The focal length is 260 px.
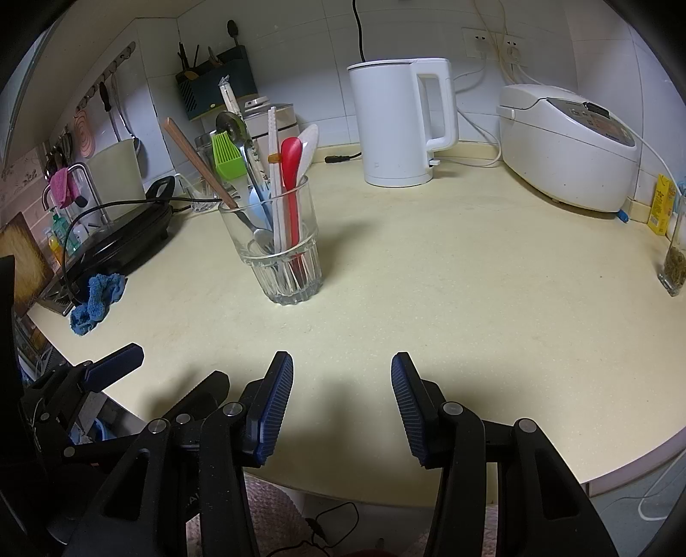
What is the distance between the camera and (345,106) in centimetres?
56.5

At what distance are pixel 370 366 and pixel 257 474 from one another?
11.4cm

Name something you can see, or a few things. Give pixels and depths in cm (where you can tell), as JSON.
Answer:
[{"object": "small glass jar", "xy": [676, 262]}, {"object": "ribbed clear glass", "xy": [279, 253]}, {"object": "white kettle", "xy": [397, 124], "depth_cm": 37.9}, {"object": "white rice cooker", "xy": [566, 146]}]

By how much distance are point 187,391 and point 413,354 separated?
0.195 m

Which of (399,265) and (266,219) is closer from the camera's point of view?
(266,219)

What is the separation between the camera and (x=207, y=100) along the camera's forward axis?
517 mm

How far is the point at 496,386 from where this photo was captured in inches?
6.11

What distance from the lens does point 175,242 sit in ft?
1.518

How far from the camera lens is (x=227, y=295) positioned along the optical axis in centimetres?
29.3

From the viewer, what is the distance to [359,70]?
1.079 ft

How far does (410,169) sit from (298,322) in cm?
36.0

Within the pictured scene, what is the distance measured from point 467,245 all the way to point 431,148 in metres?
0.234

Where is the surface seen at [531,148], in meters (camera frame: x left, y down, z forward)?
(-0.333, -0.250, 0.314)

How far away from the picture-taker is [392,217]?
1.209 feet

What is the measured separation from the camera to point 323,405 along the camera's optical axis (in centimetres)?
17.3

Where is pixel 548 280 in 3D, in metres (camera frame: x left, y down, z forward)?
(-0.222, -0.013, 0.217)

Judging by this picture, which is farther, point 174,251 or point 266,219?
point 174,251

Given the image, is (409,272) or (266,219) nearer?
(266,219)
